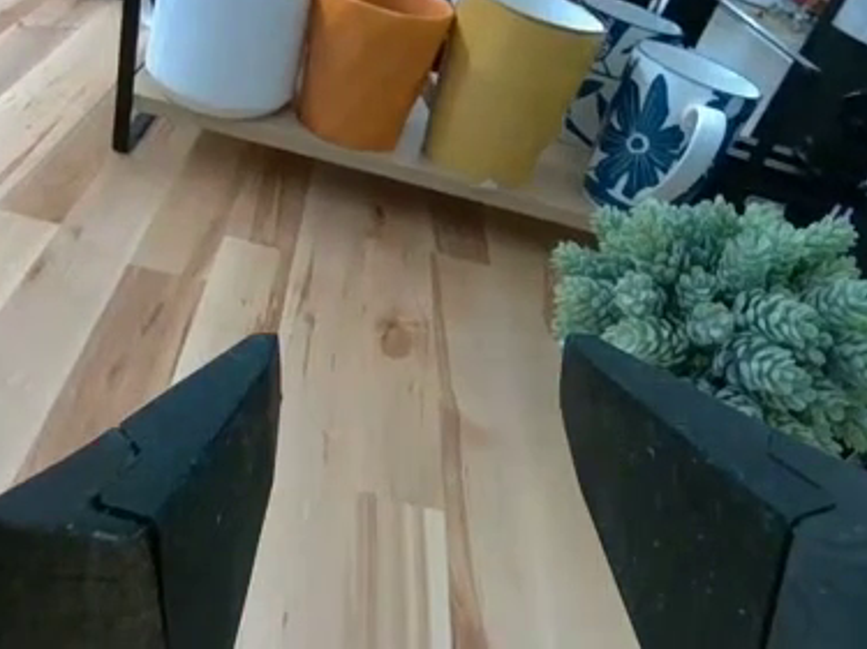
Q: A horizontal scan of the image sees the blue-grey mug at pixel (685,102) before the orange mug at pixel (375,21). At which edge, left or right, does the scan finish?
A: left
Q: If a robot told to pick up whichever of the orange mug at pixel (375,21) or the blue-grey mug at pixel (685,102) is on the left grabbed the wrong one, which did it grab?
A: the blue-grey mug
